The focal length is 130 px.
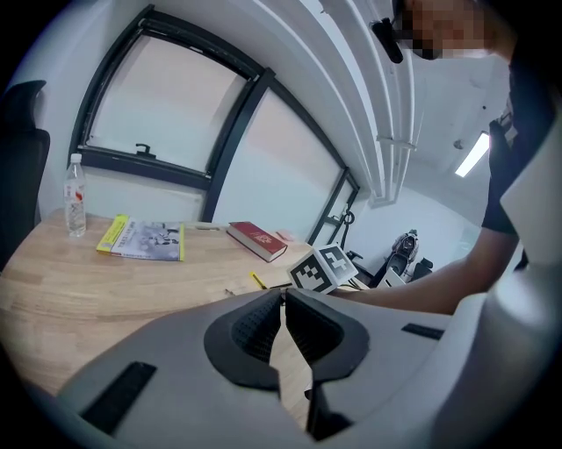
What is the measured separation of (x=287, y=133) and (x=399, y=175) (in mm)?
1868

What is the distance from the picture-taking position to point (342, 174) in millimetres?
1976

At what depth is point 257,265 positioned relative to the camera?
50.2 cm

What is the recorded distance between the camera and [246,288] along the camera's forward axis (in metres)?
0.365

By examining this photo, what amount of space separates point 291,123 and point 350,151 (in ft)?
2.888

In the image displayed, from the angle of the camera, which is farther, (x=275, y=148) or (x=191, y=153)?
(x=275, y=148)

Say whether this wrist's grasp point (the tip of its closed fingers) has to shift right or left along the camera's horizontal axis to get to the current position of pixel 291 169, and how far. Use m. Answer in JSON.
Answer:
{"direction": "right", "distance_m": 0.095}

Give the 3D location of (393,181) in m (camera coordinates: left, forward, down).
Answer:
(-2.196, 2.052, -0.834)

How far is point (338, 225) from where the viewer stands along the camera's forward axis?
9.298ft

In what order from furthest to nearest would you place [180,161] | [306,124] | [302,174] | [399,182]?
[399,182], [302,174], [306,124], [180,161]

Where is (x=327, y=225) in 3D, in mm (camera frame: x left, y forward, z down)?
(-930, 2535, 41)

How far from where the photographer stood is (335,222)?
103.47 inches

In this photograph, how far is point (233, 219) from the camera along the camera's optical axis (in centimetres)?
112.4

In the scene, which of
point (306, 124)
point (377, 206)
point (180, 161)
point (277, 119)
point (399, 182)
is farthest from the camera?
point (377, 206)

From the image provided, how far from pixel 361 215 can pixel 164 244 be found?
10.608ft

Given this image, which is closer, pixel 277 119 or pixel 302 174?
pixel 277 119

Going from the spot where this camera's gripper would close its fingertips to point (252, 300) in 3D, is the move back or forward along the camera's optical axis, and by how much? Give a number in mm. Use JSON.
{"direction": "back", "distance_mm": 25}

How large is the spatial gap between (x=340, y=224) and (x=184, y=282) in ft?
9.811

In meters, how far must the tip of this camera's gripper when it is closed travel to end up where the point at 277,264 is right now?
0.477

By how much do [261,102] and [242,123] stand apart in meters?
0.295

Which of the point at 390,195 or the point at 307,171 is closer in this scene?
the point at 307,171

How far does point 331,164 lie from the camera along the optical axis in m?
1.707

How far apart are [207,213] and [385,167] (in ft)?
7.830

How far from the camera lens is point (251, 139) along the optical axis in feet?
2.966

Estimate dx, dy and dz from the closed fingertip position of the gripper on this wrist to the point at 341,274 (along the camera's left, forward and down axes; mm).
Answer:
(-79, 65, 19)

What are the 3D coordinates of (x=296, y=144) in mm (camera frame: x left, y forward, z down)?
(-151, 1183, -786)

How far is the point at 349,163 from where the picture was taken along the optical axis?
1.772 m
